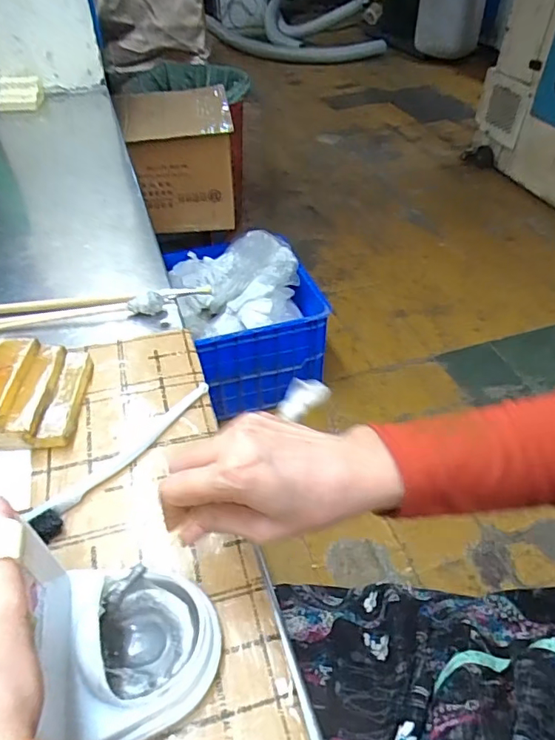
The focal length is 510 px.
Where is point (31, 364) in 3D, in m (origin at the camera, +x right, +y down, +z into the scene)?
(-0.208, -0.005, 0.428)

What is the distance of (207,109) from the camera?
1.367 m

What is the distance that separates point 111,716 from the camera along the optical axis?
25.1 cm

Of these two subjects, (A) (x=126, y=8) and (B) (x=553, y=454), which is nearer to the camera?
(B) (x=553, y=454)

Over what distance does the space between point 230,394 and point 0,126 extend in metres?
0.799

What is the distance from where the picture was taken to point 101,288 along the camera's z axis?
57.2cm

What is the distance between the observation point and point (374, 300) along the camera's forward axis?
6.312 ft

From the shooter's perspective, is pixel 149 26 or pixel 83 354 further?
pixel 149 26

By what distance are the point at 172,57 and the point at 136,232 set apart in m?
1.783

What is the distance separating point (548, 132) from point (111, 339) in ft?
8.372

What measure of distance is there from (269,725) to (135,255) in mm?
511

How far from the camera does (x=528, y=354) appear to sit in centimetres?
168.4

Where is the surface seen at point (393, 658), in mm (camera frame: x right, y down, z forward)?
(78, 195, 341)

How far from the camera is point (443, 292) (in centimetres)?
196.9

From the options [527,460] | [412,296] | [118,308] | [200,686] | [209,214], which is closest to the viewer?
[200,686]

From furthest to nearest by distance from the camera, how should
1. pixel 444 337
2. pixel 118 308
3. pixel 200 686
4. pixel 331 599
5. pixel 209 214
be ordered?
pixel 444 337 > pixel 209 214 > pixel 118 308 > pixel 331 599 > pixel 200 686

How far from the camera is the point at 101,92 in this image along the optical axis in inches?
43.30

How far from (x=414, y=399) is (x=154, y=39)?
169.8cm

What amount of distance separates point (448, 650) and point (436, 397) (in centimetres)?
125.7

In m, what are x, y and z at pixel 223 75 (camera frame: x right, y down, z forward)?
(-0.211, -1.157, 1.994)

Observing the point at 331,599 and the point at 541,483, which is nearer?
the point at 541,483

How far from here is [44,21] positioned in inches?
38.66

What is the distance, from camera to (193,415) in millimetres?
427
